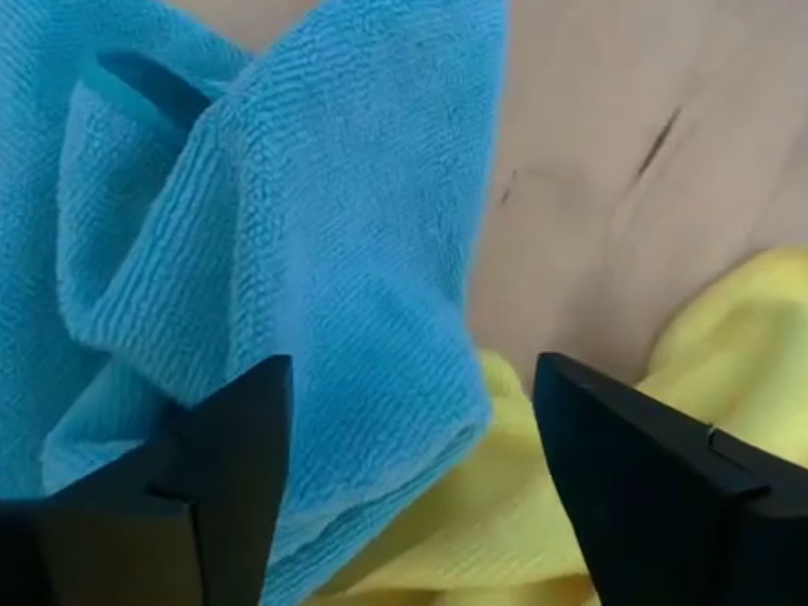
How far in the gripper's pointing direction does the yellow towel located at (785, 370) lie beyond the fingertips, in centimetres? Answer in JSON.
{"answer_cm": 4.9}
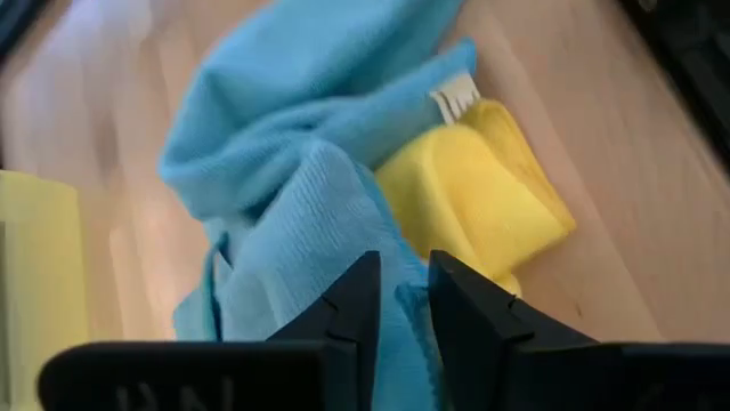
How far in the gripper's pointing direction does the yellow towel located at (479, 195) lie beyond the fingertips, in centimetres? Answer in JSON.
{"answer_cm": 7.4}
